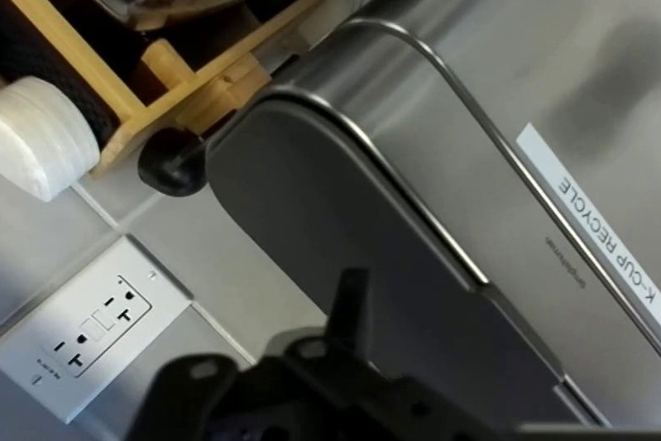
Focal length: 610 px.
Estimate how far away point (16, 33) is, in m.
0.334
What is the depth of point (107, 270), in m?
0.428
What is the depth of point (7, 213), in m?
0.403
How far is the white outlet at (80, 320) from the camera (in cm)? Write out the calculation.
Real size ≈ 6.8 cm
Edges: (54, 293), (125, 366)
Size in pixels = sqrt((125 - 54)^2 + (366 - 293)^2) = 102 px
Depth = focal length * real size / size in pixels = 610 * 6.8 / 102 = 40.7 cm
